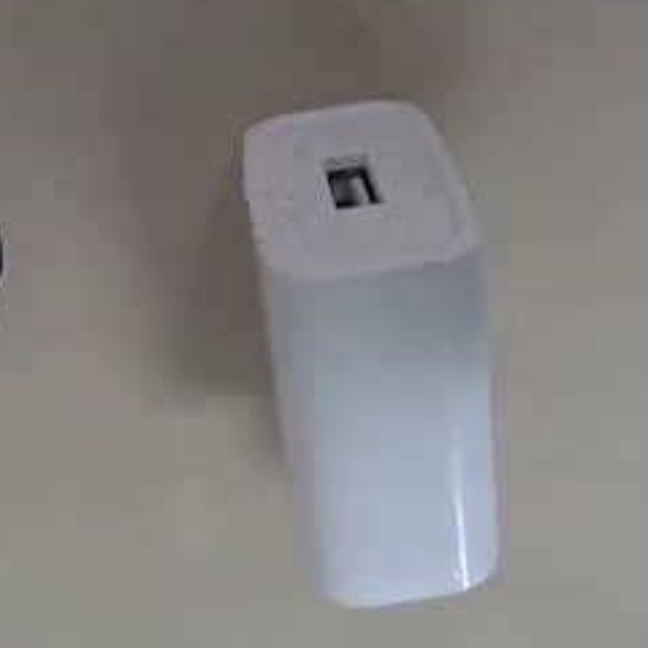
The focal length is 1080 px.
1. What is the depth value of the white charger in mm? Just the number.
109
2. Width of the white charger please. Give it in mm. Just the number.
22
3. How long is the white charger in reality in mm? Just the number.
57
